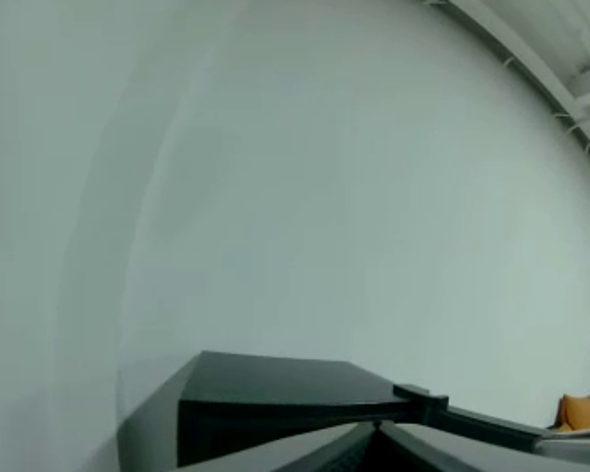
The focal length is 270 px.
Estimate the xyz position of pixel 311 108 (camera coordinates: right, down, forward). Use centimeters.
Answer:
(3.8, -38.4, 80.6)

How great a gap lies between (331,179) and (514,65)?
5.141 ft

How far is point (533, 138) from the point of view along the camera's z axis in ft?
3.734

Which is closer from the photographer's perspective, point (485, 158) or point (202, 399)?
point (202, 399)

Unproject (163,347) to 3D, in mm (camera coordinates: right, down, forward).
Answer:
(-316, 243, 591)

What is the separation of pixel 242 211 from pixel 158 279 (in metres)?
0.253

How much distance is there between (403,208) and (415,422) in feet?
2.114

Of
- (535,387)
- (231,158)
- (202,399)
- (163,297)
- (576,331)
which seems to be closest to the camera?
(202,399)

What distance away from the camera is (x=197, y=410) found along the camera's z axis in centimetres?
27.6

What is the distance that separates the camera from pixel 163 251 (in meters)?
0.631

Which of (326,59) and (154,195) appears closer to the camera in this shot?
(154,195)

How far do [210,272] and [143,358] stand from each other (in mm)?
253

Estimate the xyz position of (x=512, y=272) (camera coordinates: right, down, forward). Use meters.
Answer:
(0.907, 0.123, 0.896)

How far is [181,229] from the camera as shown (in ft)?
2.138

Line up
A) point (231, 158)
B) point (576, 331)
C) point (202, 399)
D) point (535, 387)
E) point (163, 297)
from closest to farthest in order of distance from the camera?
point (202, 399), point (163, 297), point (231, 158), point (535, 387), point (576, 331)

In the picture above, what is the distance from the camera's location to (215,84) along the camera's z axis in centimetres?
74.2

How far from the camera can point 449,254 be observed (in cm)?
82.5

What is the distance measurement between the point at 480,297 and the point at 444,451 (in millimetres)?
1006

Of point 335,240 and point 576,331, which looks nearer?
point 335,240

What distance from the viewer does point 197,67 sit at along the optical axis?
0.712 m

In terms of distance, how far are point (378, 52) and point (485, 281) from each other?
971mm

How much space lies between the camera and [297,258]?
707 mm

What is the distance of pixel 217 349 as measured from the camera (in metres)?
0.616
